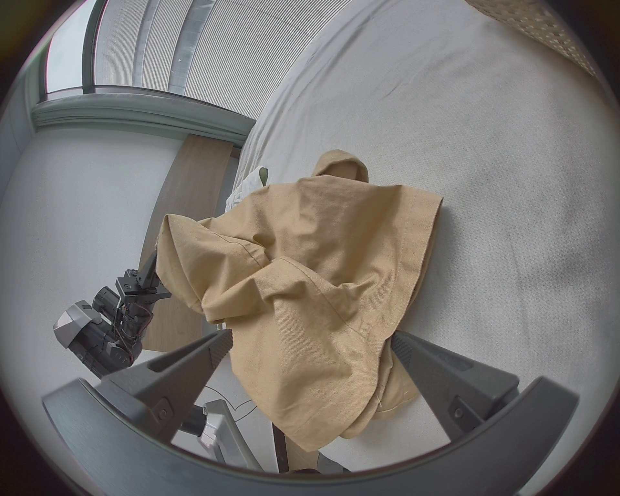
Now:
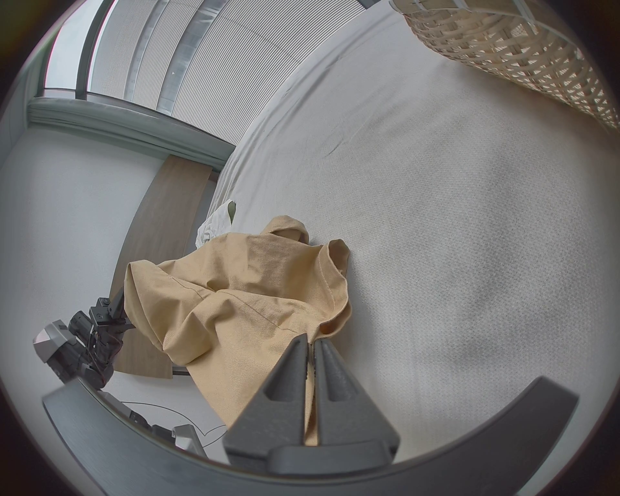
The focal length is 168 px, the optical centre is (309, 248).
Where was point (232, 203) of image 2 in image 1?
[264, 169]
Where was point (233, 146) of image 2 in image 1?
[254, 120]
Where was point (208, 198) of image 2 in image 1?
[231, 173]
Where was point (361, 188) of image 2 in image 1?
[434, 121]
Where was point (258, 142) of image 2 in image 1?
[287, 105]
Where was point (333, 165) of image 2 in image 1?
[394, 105]
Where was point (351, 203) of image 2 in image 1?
[425, 135]
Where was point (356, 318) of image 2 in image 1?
[450, 250]
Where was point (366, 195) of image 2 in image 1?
[442, 127]
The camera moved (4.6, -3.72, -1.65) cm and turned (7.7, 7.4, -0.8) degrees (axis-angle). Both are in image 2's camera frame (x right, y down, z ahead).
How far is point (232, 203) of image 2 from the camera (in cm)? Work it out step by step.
Same point in image 1: (264, 169)
Lens distortion: too large to triangulate
Depth: about 49.8 cm
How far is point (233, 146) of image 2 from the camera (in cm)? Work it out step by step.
Same point in image 1: (254, 120)
Lens distortion: too large to triangulate
Depth: about 110.3 cm
